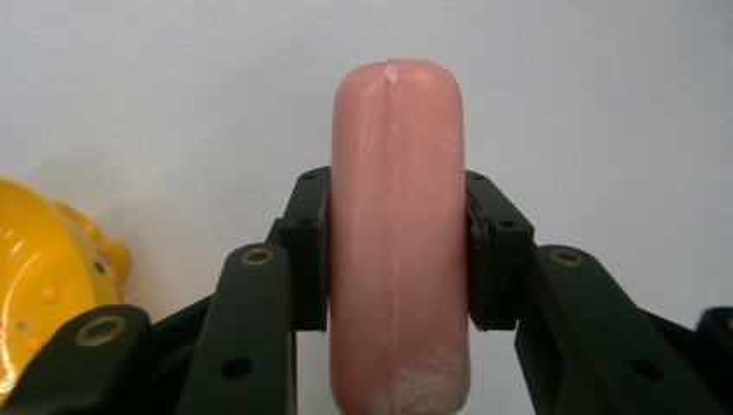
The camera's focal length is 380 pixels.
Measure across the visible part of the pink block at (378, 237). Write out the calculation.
Actual span ≈ 3.1 cm
Edges: (331, 237), (465, 237)
Span in pixels = 465 - 331 = 134 px
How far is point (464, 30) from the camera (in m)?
0.252
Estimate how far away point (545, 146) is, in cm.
23.1
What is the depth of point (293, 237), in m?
0.080
